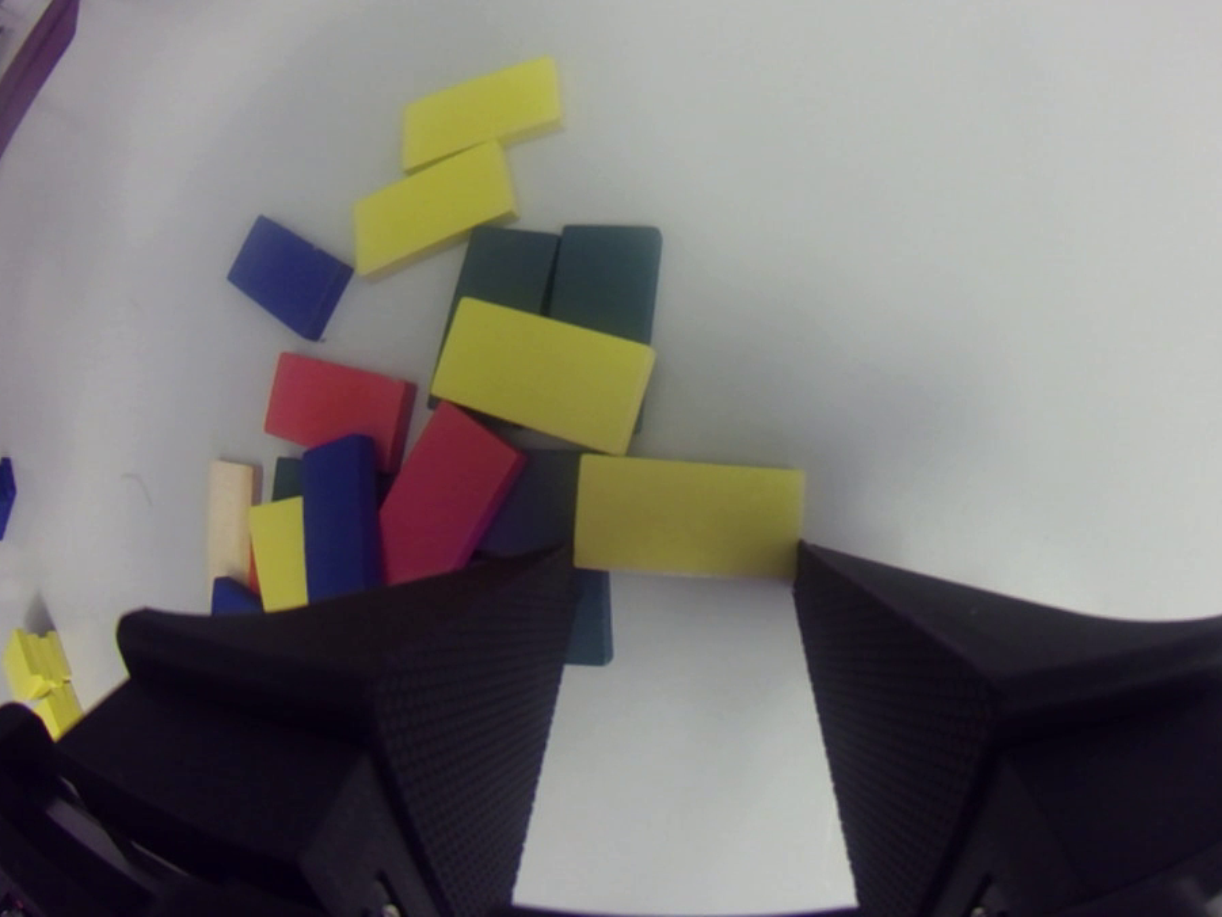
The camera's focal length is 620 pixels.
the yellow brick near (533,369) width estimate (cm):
2.1
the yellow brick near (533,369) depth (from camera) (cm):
11.6
